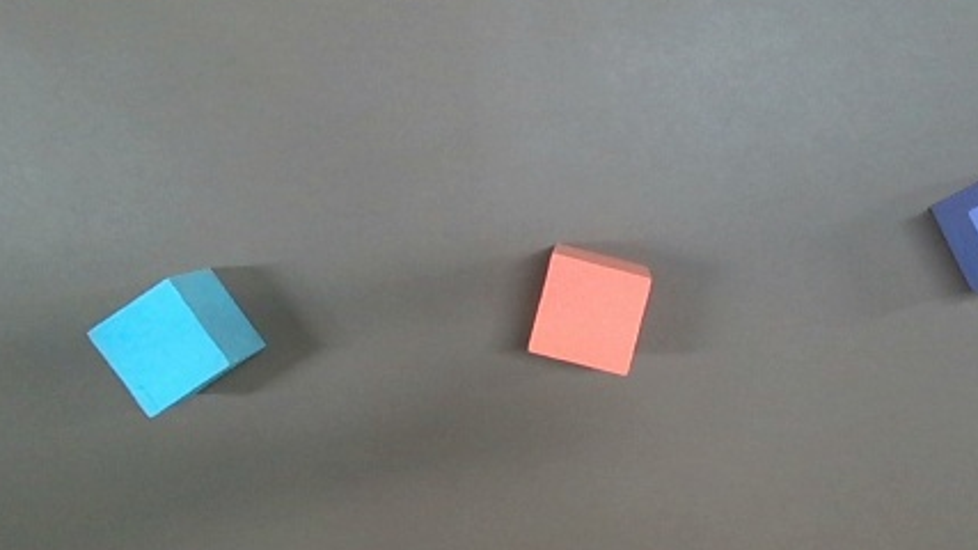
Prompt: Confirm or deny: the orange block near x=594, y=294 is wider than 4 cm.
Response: yes

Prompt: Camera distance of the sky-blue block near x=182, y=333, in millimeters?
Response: 499 mm

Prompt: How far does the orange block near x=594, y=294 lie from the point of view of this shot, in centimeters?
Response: 50.3 cm

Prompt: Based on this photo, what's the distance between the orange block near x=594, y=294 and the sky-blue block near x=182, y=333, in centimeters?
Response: 23.4 cm

